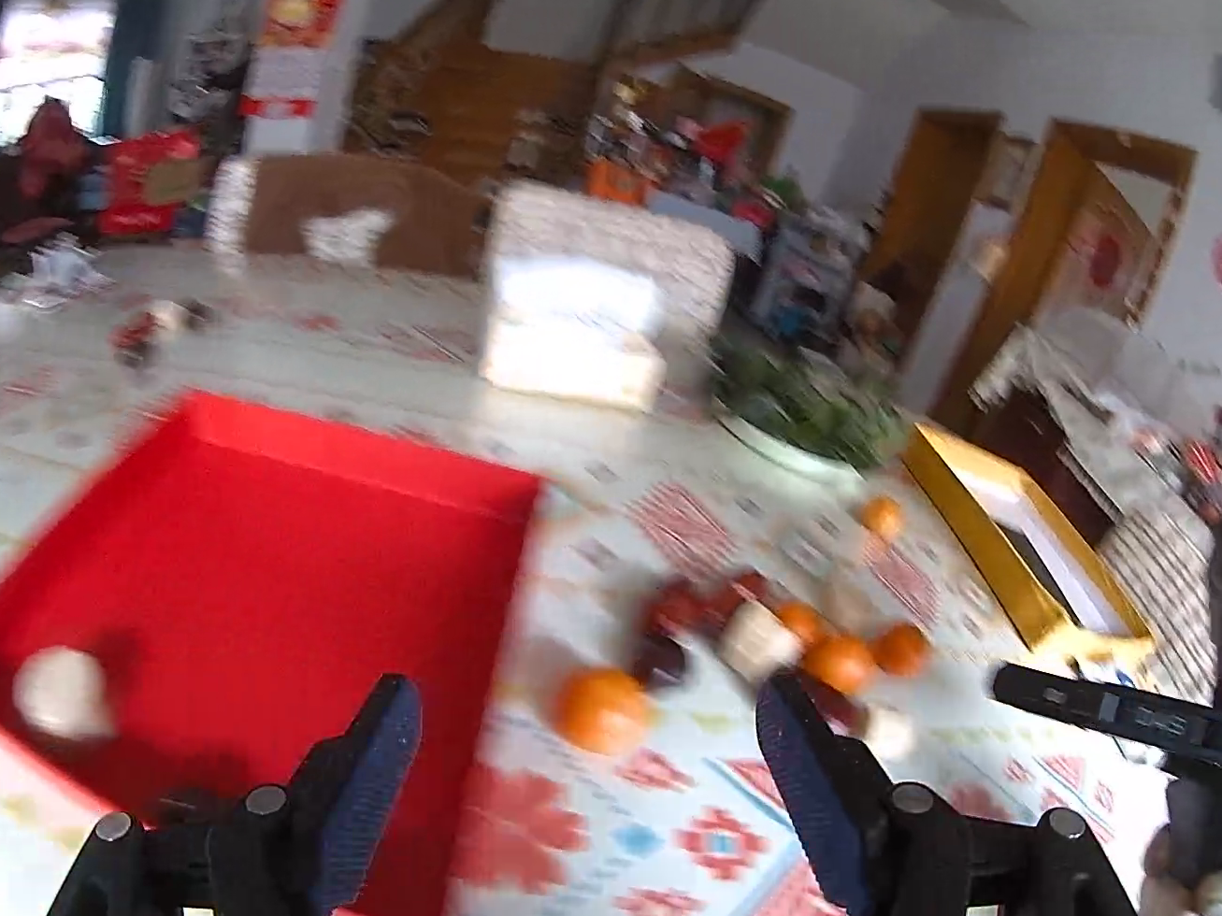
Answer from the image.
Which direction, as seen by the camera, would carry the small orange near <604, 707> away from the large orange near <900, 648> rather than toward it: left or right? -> left
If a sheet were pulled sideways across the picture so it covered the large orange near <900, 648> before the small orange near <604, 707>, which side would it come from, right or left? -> right
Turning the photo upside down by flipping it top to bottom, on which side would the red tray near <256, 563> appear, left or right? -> left
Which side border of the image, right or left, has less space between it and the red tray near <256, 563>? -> left
